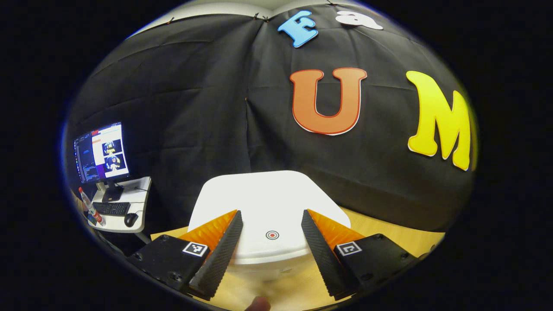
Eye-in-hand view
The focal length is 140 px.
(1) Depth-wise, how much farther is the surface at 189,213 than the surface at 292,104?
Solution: 221 millimeters
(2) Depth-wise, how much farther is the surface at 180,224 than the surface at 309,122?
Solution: 250 millimeters
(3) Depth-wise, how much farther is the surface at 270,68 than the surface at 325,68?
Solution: 168 millimeters
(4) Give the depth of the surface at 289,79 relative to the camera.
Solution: 509 millimeters
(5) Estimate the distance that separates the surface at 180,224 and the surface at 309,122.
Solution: 1130 millimeters
